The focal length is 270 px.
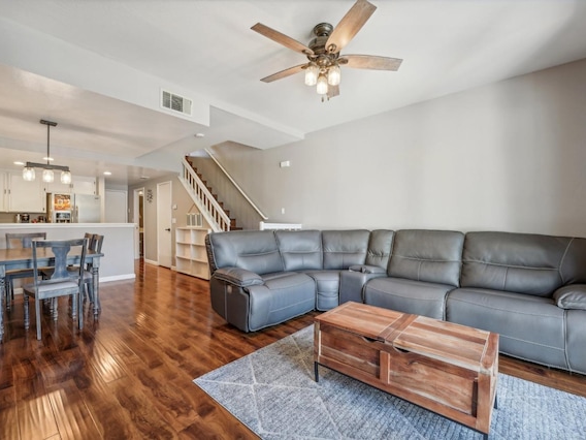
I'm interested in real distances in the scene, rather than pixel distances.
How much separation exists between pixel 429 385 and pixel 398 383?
0.17 metres

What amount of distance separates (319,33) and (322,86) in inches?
15.7

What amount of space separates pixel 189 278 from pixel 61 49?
4.00m

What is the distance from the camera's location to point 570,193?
2.68 metres

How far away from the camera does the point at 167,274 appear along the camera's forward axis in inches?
225

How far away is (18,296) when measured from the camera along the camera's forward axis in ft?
13.2

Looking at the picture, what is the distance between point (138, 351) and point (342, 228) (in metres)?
3.16

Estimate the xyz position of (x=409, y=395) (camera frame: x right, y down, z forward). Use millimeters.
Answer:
(646, 974, 1509)

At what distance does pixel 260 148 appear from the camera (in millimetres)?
5429

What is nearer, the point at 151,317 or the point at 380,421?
the point at 380,421

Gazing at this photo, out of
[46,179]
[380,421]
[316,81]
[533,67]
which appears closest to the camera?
[380,421]

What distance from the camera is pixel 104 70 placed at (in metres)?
2.56

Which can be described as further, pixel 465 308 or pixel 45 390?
pixel 465 308

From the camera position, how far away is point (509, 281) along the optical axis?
8.70 feet

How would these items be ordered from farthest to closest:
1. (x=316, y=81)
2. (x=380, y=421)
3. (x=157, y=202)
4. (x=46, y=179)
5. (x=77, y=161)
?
(x=157, y=202) > (x=77, y=161) > (x=46, y=179) > (x=316, y=81) > (x=380, y=421)

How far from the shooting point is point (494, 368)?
146 centimetres

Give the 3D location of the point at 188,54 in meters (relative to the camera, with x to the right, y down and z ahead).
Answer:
(-0.97, -1.53, 2.51)

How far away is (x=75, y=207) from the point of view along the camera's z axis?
238 inches

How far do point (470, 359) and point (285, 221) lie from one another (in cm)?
411

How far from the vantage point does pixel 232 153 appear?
6.25m

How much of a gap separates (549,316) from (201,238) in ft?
16.4

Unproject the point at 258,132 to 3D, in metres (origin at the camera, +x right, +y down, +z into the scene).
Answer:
(-0.56, -1.42, 4.40)

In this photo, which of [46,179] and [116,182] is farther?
[116,182]
